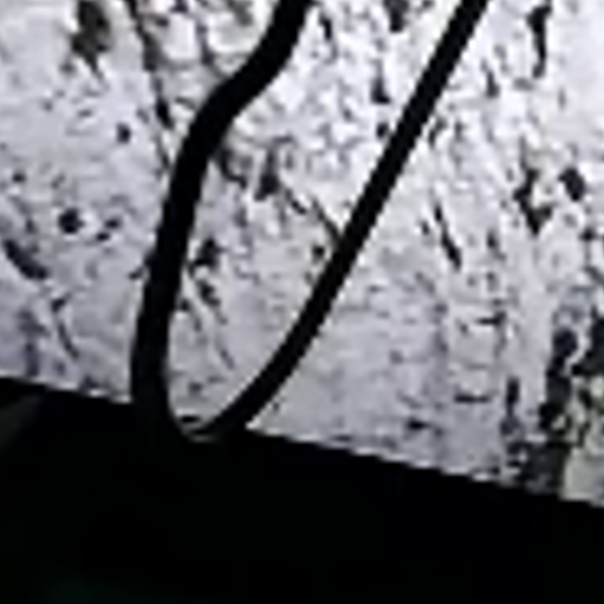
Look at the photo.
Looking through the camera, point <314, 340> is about 28.0 cm away.
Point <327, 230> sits 27.1 cm from the camera.
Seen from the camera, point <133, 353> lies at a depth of 28.1 cm.
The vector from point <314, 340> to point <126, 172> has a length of 4.5 cm.
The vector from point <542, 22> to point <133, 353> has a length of 9.3 cm.
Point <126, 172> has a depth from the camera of 26.8 cm.
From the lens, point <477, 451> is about 29.1 cm away.
